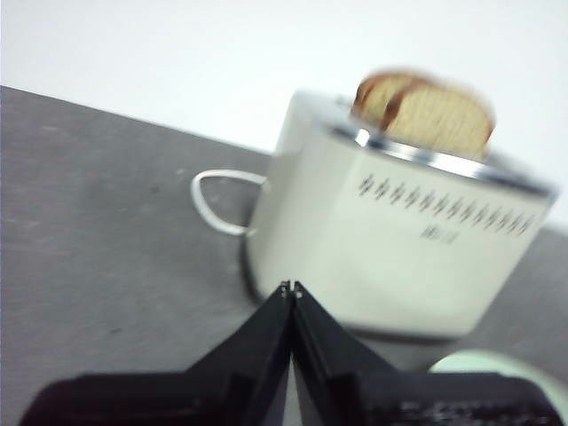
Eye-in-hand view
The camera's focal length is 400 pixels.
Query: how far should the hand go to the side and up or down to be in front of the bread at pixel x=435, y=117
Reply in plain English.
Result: 138 millimetres right and 22 millimetres up, then it's aligned.
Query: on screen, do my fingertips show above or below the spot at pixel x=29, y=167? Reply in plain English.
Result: In the image, the fingertips are below the spot at pixel x=29, y=167.
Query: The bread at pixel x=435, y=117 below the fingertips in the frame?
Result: No.
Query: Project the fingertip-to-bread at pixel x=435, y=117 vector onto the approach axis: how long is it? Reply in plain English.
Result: Around 278 millimetres forward.
